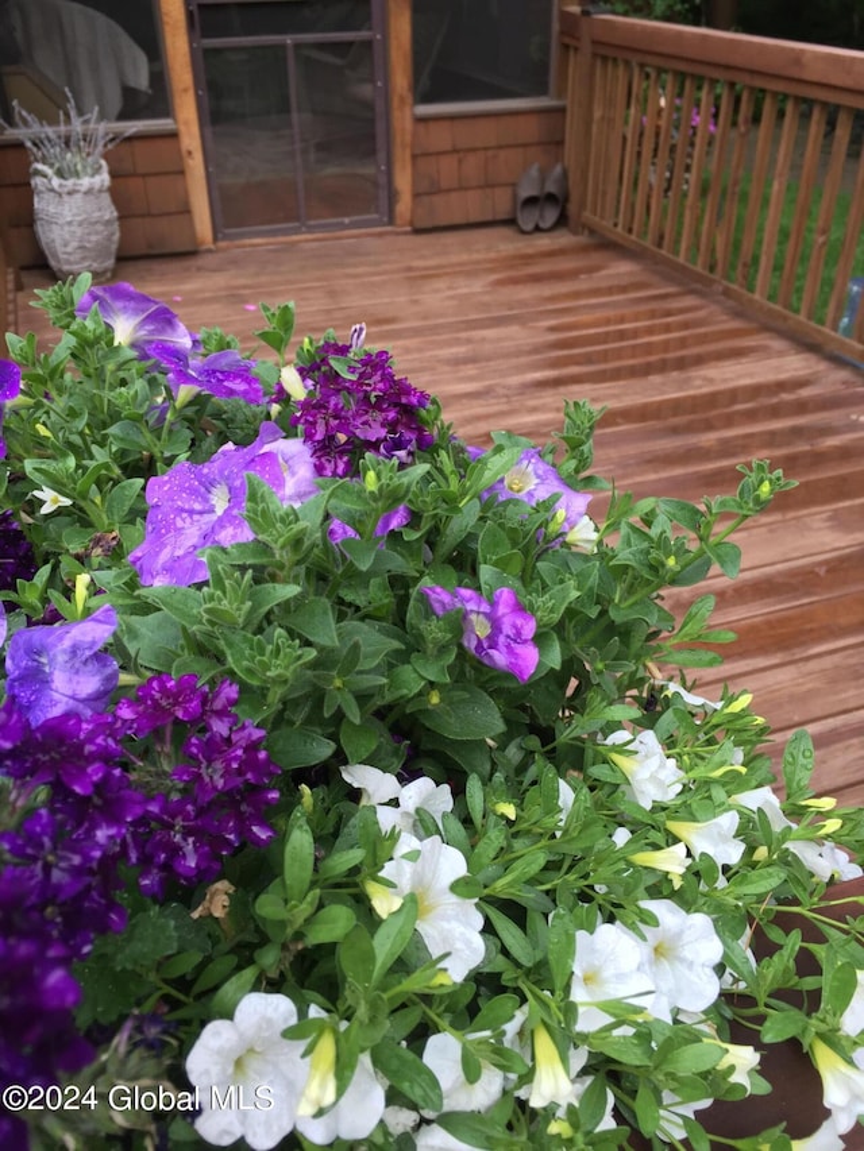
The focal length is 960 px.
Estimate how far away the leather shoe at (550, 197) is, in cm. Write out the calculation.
Edge pixels: (558, 162), (548, 231)
True size across the view ≈ 34.8 cm
Size in the image = √((558 - 548)² + (231 - 162)²) = 70 px
Distance from the camera = focal length · true size / size in the image = 960 · 34.8 / 70 = 477.3 cm
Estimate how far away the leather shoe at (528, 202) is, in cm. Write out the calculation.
Edge pixels: (534, 163), (526, 234)
True size across the view ≈ 35.6 cm
Size in the image = √((534 - 526)² + (234 - 163)²) = 71 px
Distance from the camera = focal length · true size / size in the image = 960 · 35.6 / 71 = 481.4 cm
